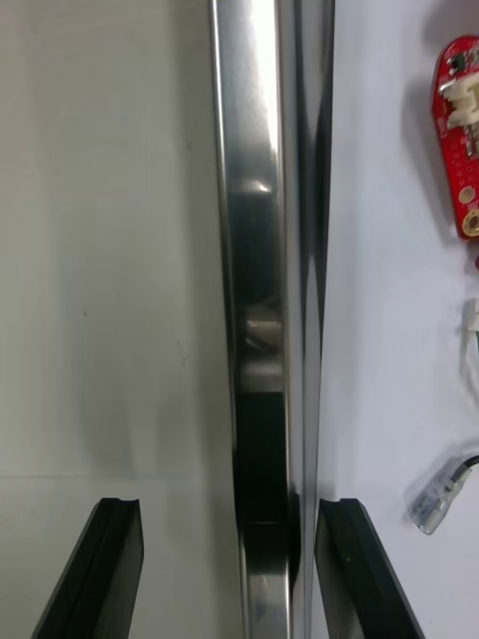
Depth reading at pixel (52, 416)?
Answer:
The depth is 10.9 centimetres.
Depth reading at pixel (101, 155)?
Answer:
The depth is 9.1 centimetres.
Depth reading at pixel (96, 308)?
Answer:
The depth is 10.1 centimetres.
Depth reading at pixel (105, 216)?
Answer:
The depth is 9.5 centimetres.
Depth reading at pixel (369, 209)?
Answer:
The depth is 9.0 centimetres.
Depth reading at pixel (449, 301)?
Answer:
The depth is 9.6 centimetres.
